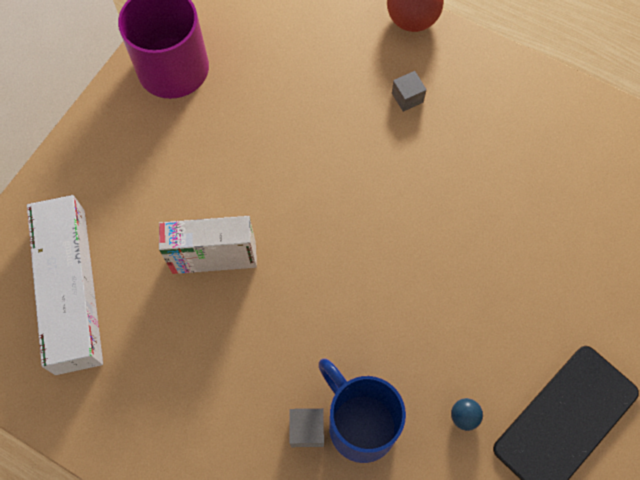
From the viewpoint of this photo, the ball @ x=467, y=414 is 0.736 metres away.
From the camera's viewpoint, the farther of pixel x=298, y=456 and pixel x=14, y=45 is pixel x=14, y=45.
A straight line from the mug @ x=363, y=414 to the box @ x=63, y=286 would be 0.324 metres long.
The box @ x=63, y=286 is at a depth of 0.773 metres.
